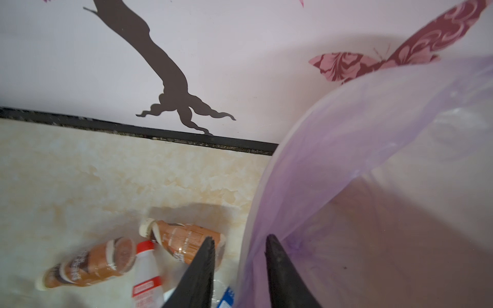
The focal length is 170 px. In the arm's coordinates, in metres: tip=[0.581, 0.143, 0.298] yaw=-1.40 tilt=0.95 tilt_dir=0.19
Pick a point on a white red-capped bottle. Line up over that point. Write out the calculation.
White red-capped bottle: pixel (148, 289)
Spot straight below the gripper: (237, 244)
Gap right in the picture ≈ -0.153 m
Gap up in the picture ≈ -0.061 m
Picture right, in the arm's axes = (cos(yaw), sin(yaw)) = (cos(-1.40), sin(-1.40)) = (0.170, -0.985)
Picture up, in the arm's axes = (-sin(yaw), cos(yaw)) = (0.985, 0.170)
Move = gap right × picture right + gap up × picture up = -0.153 × (0.170, -0.985) + (-0.061) × (0.985, 0.170) = (-0.086, 0.140) m
Target = tip + move = (0.581, 0.143) + (-0.086, 0.140) = (0.495, 0.283) m
Distance to move = √((-0.086)² + 0.140²) = 0.164 m
Lined up already (within 0.02 m)? 0.164 ≥ 0.02, so no
